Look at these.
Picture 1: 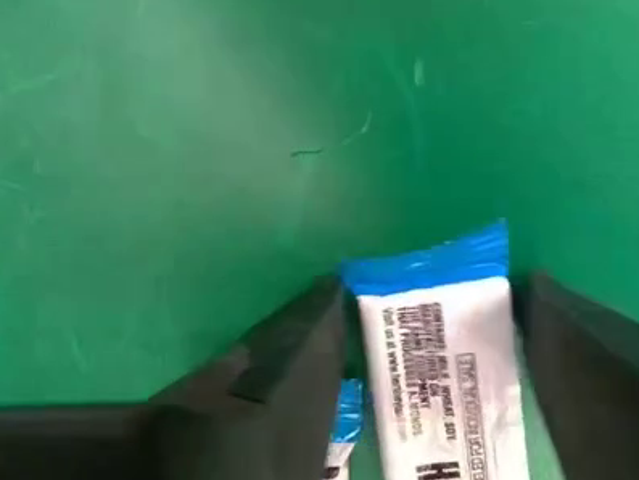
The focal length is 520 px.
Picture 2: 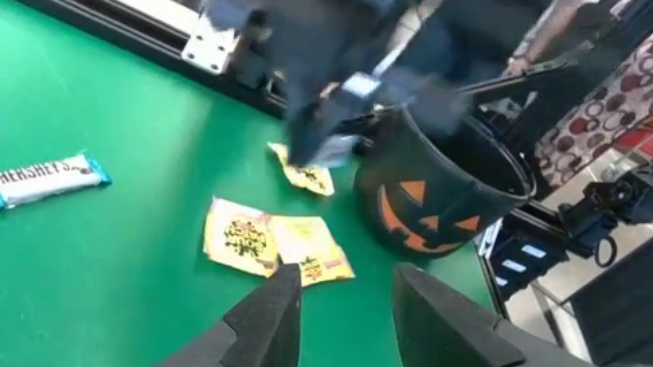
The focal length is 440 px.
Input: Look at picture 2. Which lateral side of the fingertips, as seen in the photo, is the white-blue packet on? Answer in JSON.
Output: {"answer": "left"}
